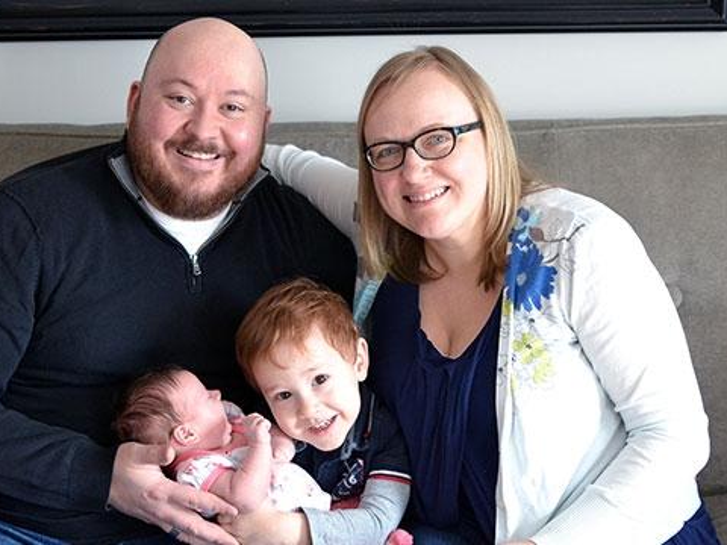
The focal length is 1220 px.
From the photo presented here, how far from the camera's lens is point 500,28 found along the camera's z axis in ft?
8.42

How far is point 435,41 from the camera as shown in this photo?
2.61 m

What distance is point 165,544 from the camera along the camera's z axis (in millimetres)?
1995

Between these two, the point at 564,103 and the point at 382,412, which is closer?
the point at 382,412

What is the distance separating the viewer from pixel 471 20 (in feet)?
8.39

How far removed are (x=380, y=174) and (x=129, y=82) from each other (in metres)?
0.94

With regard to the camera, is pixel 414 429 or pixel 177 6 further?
pixel 177 6

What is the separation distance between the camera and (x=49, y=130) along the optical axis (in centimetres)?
242

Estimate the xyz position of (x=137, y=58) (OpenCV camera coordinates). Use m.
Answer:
(-0.49, -0.46, 2.61)

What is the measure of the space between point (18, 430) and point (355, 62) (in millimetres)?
1130

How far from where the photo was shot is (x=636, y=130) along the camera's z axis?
237 cm

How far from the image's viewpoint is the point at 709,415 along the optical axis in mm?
2233

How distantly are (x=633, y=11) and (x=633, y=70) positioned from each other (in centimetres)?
13

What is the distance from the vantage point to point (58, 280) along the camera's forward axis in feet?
6.58

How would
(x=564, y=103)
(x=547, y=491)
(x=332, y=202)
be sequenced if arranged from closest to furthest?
(x=547, y=491) → (x=332, y=202) → (x=564, y=103)

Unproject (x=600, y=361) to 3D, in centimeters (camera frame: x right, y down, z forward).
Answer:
(35, 13, 183)

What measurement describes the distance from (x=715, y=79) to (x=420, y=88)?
3.43ft

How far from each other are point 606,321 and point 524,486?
0.28 meters

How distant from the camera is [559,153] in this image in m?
2.35

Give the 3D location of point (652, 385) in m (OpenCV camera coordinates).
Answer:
(0.42, 0.17, 1.80)

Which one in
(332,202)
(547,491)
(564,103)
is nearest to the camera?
(547,491)

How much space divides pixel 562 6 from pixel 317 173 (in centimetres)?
69

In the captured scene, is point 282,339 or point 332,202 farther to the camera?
point 332,202
